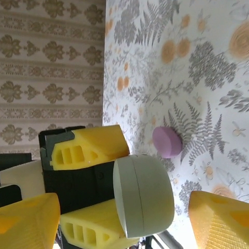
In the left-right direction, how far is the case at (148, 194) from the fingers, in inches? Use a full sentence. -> Seen from the wrist camera, the case at (148, 194) is offset from the fingertips by 0.4in to the right.
